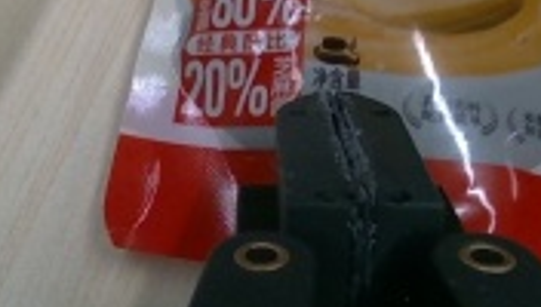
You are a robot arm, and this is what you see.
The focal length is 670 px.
How far does point x=521, y=62 lie from the point of view of this shot (centimeters)?
12.0
From where this photo was taken, how far away is point x=530, y=102 (centimeters)?
11.8
what's the gap in depth from point x=416, y=262 to point x=78, y=69
In centimeters, please.
5.8
